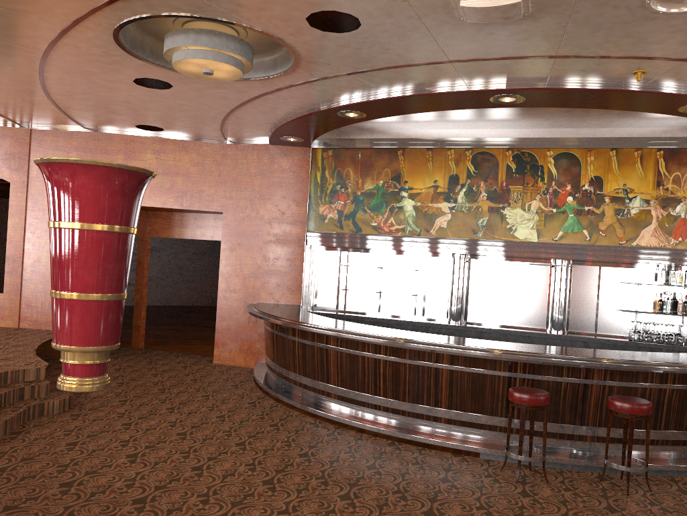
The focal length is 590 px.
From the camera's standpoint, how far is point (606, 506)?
4.63 m

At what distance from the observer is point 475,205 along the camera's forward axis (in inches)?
341

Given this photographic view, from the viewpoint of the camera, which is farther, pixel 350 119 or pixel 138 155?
pixel 138 155

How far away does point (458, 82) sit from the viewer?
5.87 m

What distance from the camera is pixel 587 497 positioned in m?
4.79

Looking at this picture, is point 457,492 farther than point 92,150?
No

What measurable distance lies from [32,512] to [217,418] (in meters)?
2.59

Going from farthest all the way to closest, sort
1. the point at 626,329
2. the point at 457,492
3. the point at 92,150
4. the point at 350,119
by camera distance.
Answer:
1. the point at 92,150
2. the point at 626,329
3. the point at 350,119
4. the point at 457,492

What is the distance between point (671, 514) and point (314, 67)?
4.85 m

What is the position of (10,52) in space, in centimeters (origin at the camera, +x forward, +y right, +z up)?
(583, -327, 210)

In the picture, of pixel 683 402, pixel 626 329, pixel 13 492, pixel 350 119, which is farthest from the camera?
pixel 626 329

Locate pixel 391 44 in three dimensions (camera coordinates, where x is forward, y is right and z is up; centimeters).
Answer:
(499, 40, 186)

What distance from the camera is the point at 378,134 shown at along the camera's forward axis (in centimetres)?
908

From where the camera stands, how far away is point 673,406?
559cm

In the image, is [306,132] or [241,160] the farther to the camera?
[241,160]

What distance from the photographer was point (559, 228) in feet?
27.2

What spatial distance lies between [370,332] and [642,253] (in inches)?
164

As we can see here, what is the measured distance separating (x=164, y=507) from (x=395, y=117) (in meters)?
5.91

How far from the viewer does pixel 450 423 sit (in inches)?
232

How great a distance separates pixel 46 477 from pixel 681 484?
17.4 feet

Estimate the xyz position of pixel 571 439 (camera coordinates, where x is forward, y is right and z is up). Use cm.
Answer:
(560, 215, -163)

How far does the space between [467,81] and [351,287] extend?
4.35 meters

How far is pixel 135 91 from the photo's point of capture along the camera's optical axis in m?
7.00
